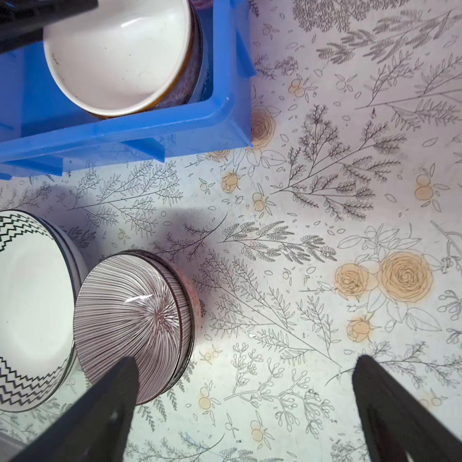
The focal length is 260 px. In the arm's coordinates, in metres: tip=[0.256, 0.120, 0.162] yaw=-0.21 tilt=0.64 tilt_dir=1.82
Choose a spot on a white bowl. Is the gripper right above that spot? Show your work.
White bowl: at (120, 56)
Going straight down, the gripper lands at: (295, 300)
Error right in the image ≈ -0.134 m
Error up in the image ≈ 0.198 m
Image right, in the arm's axes = (cos(yaw), sin(yaw)) = (cos(-0.21), sin(-0.21)) = (0.978, -0.208)
Image up, in the arm's axes = (-sin(yaw), cos(yaw)) = (0.208, 0.978)
Move = error right · image right + error up · image up = -0.134 · (0.978, -0.208) + 0.198 · (0.208, 0.978) = (-0.090, 0.222) m
Target = tip + move = (0.256, 0.120) + (-0.090, 0.222) = (0.166, 0.342) m
Length of the move = √((-0.090)² + 0.222²) = 0.240 m
Lined up (within 0.02 m)? 0.240 ≥ 0.02, so no
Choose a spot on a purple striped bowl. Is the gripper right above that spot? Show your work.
Purple striped bowl: at (128, 320)
Going straight down, the gripper lands at: (295, 300)
Error right in the image ≈ -0.164 m
Error up in the image ≈ -0.022 m
Image right, in the arm's axes = (cos(yaw), sin(yaw)) = (cos(-0.21), sin(-0.21)) = (0.978, -0.208)
Image up, in the arm's axes = (-sin(yaw), cos(yaw)) = (0.208, 0.978)
Move = error right · image right + error up · image up = -0.164 · (0.978, -0.208) + (-0.022) · (0.208, 0.978) = (-0.165, 0.013) m
Target = tip + move = (0.256, 0.120) + (-0.165, 0.013) = (0.091, 0.133) m
Length of the move = √((-0.165)² + 0.013²) = 0.166 m
Lined up (within 0.02 m)? 0.166 ≥ 0.02, so no
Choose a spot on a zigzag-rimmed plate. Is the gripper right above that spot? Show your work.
Zigzag-rimmed plate: at (12, 308)
Going straight down, the gripper lands at: (295, 300)
Error right in the image ≈ -0.360 m
Error up in the image ≈ -0.026 m
Image right, in the arm's axes = (cos(yaw), sin(yaw)) = (cos(-0.21), sin(-0.21)) = (0.978, -0.208)
Image up, in the arm's axes = (-sin(yaw), cos(yaw)) = (0.208, 0.978)
Move = error right · image right + error up · image up = -0.360 · (0.978, -0.208) + (-0.026) · (0.208, 0.978) = (-0.357, 0.049) m
Target = tip + move = (0.256, 0.120) + (-0.357, 0.049) = (-0.101, 0.169) m
Length of the move = √((-0.357)² + 0.049²) = 0.360 m
Lined up (within 0.02 m)? 0.360 ≥ 0.02, so no
